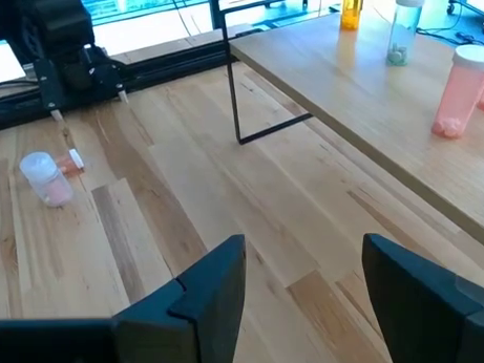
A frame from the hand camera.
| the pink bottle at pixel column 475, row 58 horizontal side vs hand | right |
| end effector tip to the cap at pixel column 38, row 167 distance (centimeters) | 39.2 |
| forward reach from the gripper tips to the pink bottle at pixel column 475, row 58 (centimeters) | 13.4 |
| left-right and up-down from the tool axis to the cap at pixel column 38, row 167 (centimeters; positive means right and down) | -28.1, 5.4 |
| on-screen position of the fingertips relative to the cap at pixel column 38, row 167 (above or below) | below |
